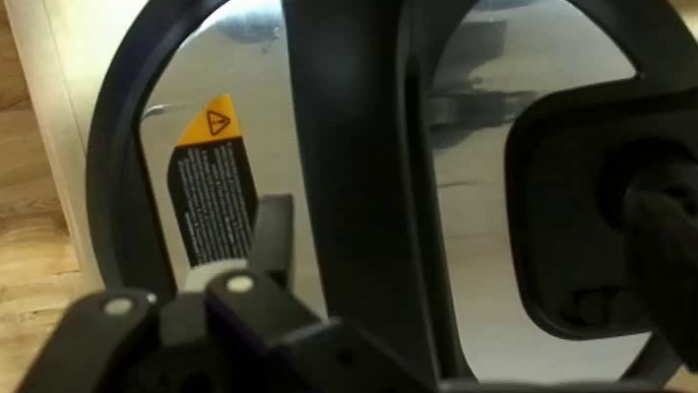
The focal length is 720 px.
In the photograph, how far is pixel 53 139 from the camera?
0.33 m

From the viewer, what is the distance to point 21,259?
1.25 metres

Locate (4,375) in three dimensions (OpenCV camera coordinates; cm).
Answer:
(-63.5, 32.9, 133.4)

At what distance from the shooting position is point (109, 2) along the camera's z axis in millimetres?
303

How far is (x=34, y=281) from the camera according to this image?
1259mm

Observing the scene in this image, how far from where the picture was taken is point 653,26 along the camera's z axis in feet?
0.72

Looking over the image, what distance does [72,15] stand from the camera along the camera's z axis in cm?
30.7

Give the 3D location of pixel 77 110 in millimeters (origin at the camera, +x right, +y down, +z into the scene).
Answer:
(-123, -39, 322)

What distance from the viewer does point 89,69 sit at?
1.032 ft

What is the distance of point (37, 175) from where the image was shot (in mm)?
1189

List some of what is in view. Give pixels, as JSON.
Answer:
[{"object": "lid", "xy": [344, 61]}]
